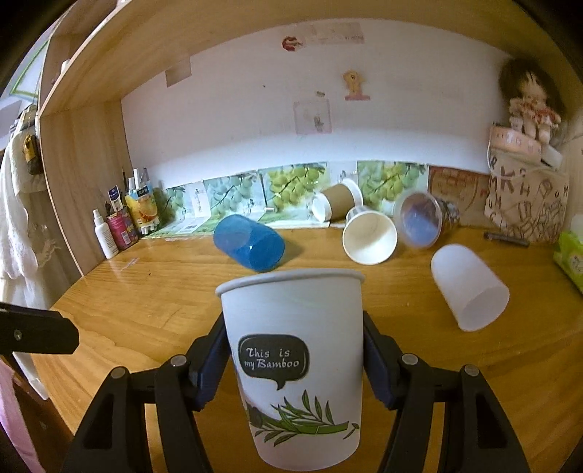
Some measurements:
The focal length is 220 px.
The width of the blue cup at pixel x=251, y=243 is 61 mm.
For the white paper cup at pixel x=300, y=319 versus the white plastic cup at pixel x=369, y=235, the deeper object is the white plastic cup.
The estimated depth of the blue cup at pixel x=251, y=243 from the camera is 281 mm.
